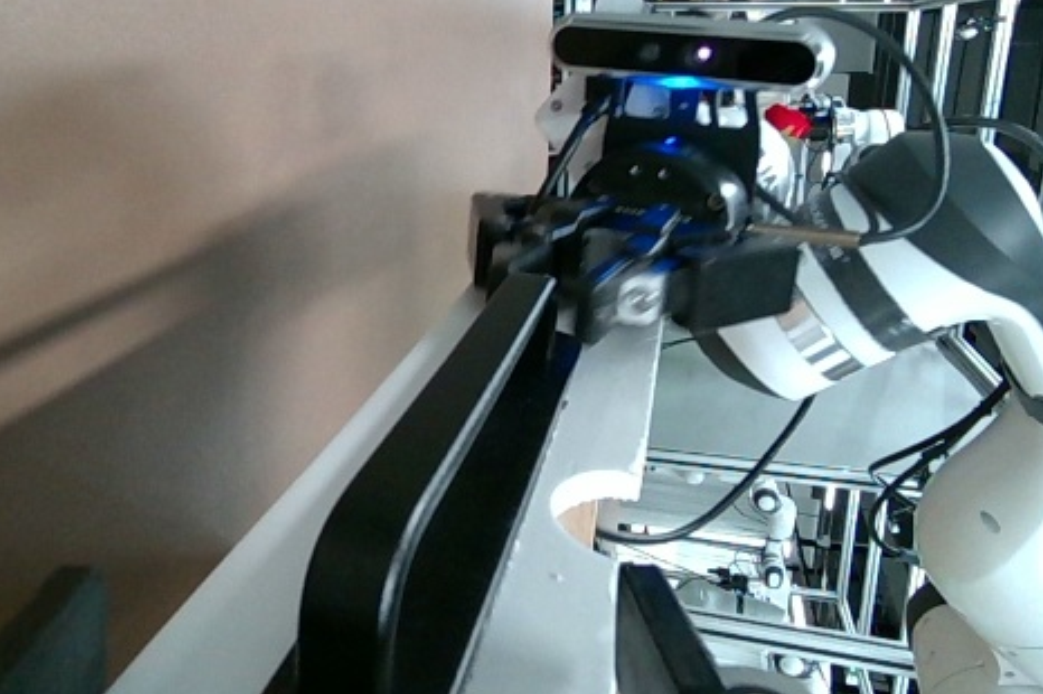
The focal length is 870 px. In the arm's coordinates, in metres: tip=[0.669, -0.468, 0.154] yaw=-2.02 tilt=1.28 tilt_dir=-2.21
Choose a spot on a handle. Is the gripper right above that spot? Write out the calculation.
Handle: pixel (457, 451)
Spot straight below the gripper: (364, 584)
Gap right in the picture ≈ 0.004 m
Gap up in the picture ≈ 0.028 m
Picture right, in the arm's axes = (cos(yaw), sin(yaw)) = (cos(-2.02), sin(-2.02)) = (-0.434, -0.901)
Picture up, in the arm's axes = (-sin(yaw), cos(yaw)) = (0.901, -0.434)
Move = gap right × picture right + gap up × picture up = 0.004 × (-0.434, -0.901) + 0.028 × (0.901, -0.434) = (0.023, -0.016) m
Goal = tip + move = (0.669, -0.468) + (0.023, -0.016) = (0.692, -0.484) m
Length of the move = √(0.023² + (-0.016)²) = 0.028 m
Lined up (within 0.02 m)? 0.028 ≥ 0.02, so no
